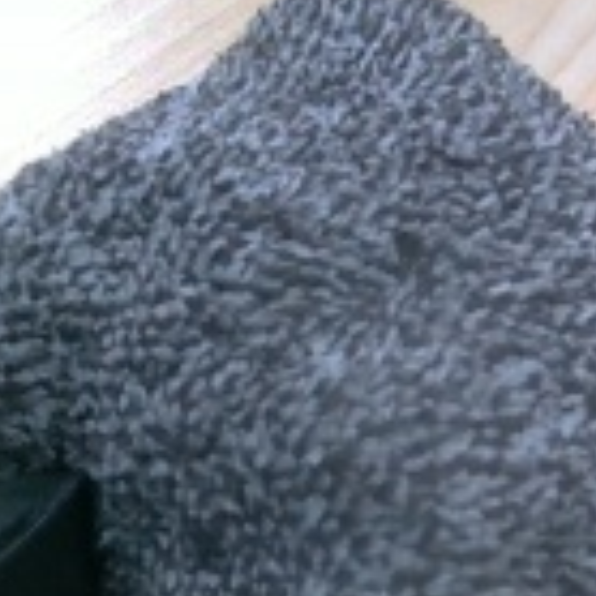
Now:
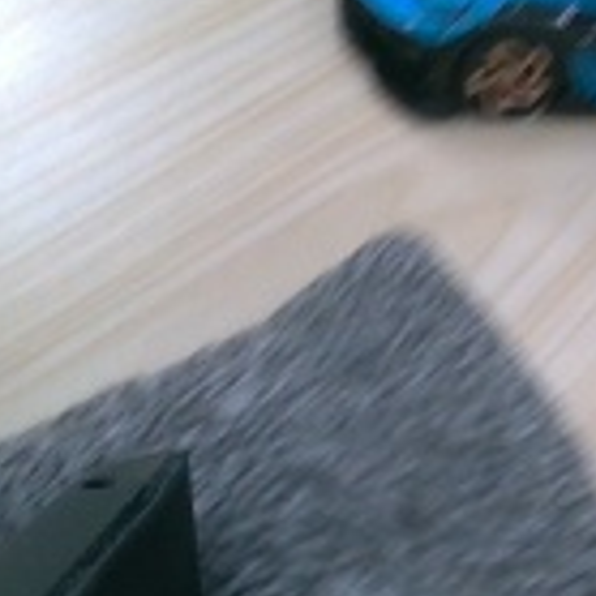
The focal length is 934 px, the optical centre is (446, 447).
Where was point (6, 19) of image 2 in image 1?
out of view
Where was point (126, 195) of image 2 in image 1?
out of view
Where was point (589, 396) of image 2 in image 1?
out of view
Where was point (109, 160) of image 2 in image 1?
out of view
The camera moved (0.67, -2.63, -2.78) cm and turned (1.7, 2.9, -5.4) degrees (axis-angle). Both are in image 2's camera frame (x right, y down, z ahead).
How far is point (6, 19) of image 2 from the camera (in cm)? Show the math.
Same point in image 1: out of view, so can't triangulate
Depth by eye ≈ 20.3 cm
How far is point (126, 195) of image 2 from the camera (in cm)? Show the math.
Same point in image 1: out of view, so can't triangulate
Depth by eye ≈ 18.1 cm
